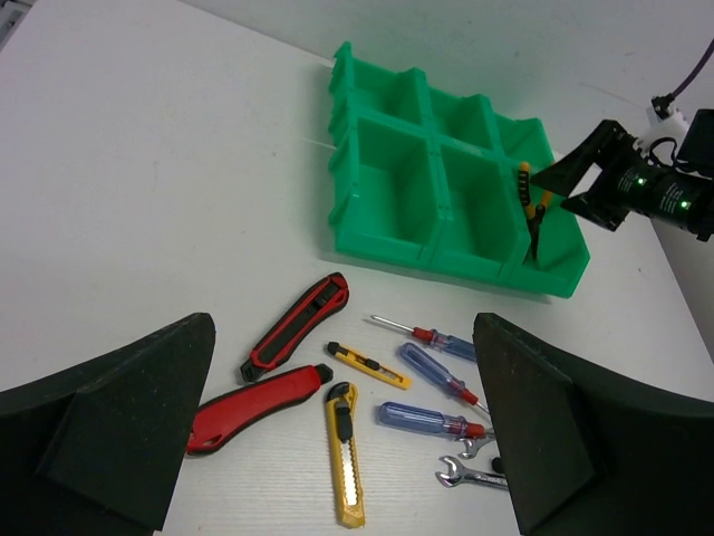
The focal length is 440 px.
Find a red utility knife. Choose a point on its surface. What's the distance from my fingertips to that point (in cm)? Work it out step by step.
Where the fingertips would meet: at (342, 321), depth ~ 14.9 cm
Red utility knife: at (326, 298), depth ~ 46.1 cm
Forward = object depth - fingertip depth = 46.1 - 14.9 = 31.2 cm
Right of the fingertips ~ -2.9 cm
Down from the fingertips ~ 1.0 cm
Straight-line distance = sqrt(forward**2 + right**2 + down**2) = sqrt(31.2**2 + (-2.9)**2 + 1.0**2) = 31.4 cm
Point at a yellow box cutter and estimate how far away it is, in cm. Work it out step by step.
Location: (346, 354)
Edges: (327, 345), (410, 386)
Size in the image = sqrt((410 - 327)**2 + (386 - 345)**2) = 93 px
Physical size ~ 10.0 cm
Distance = focal length * physical size / size in the image = 440 * 10.0 / 93 = 47.3 cm
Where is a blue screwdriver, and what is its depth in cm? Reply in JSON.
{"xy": [452, 345], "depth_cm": 50.8}
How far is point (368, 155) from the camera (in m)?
0.60
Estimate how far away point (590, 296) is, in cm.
68.7
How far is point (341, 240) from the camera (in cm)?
48.9
